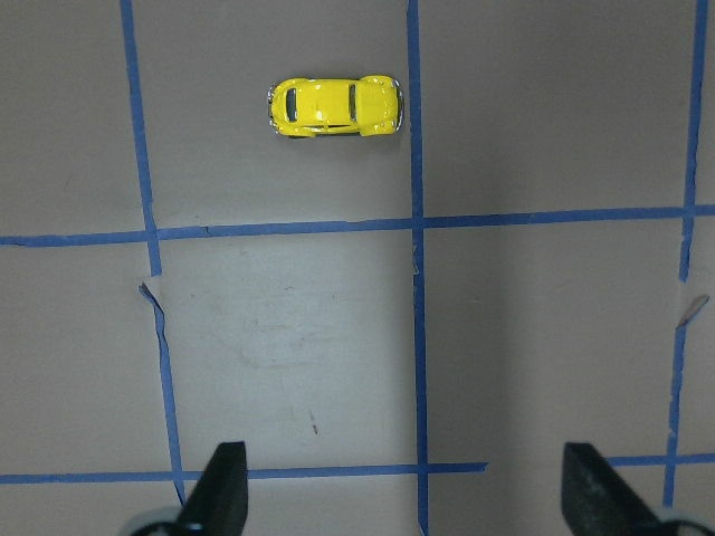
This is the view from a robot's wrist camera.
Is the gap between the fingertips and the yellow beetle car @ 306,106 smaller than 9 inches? No
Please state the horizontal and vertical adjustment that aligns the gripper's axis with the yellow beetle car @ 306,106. 2.3 inches left, 6.3 inches up
